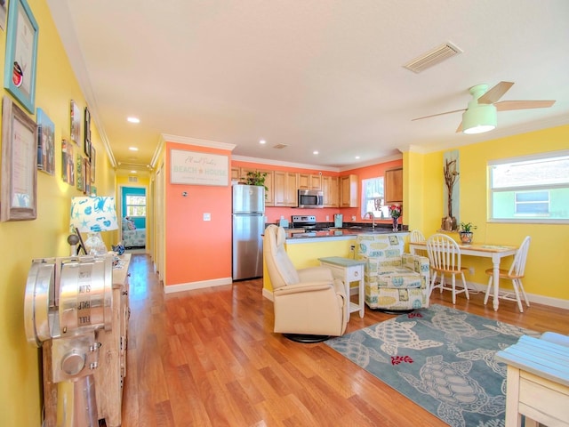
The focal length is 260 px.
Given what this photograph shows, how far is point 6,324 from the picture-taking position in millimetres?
1035

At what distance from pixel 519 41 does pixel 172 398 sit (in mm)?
3579

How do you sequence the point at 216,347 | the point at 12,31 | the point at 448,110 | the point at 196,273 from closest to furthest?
the point at 12,31 → the point at 216,347 → the point at 448,110 → the point at 196,273

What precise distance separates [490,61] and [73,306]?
10.6 ft

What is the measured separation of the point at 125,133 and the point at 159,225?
173 centimetres

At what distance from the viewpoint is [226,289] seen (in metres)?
4.34

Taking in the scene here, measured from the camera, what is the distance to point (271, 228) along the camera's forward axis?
2820 mm

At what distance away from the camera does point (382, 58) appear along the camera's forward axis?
6.88 feet

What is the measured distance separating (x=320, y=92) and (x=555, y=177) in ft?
11.8

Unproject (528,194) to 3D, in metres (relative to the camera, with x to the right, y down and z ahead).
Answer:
(3.64, -0.29, 3.84)

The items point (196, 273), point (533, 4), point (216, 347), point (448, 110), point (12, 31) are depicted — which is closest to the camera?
point (12, 31)

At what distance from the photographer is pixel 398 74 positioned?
7.68 feet

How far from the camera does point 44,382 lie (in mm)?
1320

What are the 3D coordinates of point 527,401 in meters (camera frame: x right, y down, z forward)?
(1.02, 0.79, 1.07)

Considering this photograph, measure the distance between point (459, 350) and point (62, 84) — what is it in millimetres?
3935

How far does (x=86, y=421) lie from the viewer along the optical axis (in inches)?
41.8

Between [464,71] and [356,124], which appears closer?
[464,71]

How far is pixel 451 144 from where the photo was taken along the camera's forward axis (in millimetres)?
4566

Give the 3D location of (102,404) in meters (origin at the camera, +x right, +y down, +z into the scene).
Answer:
(-1.07, 1.12, 1.51)

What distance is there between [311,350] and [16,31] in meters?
2.79

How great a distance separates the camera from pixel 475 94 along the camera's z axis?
8.66ft

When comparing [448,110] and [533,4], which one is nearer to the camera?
[533,4]

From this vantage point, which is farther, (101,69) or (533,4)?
(101,69)
